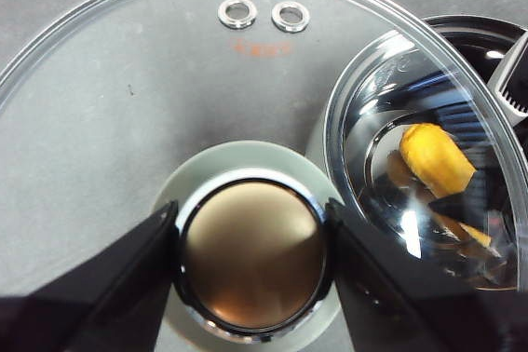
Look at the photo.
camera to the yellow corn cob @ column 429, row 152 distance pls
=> Around 15.0 inches.
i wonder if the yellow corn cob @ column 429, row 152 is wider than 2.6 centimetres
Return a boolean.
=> True
